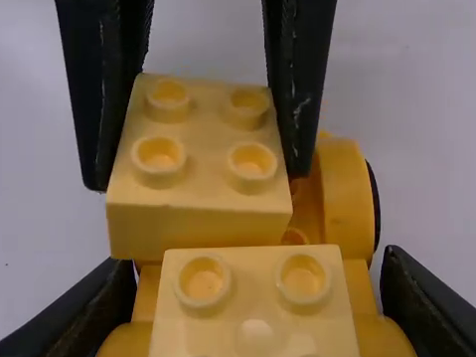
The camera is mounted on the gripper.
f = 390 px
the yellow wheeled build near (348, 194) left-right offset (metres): right by 0.020
